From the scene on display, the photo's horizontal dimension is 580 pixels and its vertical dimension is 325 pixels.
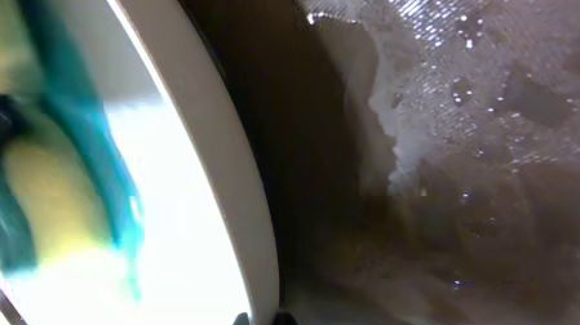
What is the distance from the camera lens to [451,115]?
0.06 metres

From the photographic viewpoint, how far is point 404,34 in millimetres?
62

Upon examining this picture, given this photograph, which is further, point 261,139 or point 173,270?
point 173,270

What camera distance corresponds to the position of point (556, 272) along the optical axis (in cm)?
6.3

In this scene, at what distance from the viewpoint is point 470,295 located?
2.84 inches

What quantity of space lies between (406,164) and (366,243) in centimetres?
1.9

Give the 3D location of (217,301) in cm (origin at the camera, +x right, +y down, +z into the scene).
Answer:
(-2.0, 3.8, 11.2)

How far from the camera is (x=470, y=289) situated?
7.2cm

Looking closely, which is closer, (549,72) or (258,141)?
(549,72)

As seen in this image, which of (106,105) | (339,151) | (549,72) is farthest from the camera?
(106,105)

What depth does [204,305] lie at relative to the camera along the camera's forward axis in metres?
0.12

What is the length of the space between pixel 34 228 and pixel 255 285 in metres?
0.08

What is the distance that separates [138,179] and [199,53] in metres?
0.05

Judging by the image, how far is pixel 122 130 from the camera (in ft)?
0.34

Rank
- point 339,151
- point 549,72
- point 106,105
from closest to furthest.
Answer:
point 549,72 < point 339,151 < point 106,105

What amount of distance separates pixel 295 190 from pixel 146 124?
0.04 metres

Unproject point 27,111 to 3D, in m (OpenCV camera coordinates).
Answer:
(-0.076, -0.015, 0.116)

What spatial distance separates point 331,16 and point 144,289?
10.7cm

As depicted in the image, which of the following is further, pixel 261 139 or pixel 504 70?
pixel 261 139

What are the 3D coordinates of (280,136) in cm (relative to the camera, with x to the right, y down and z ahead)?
(-0.2, -0.5, 8.3)

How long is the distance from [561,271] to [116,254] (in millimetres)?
119

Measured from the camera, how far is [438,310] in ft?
0.25

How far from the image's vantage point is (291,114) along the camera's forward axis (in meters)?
0.08
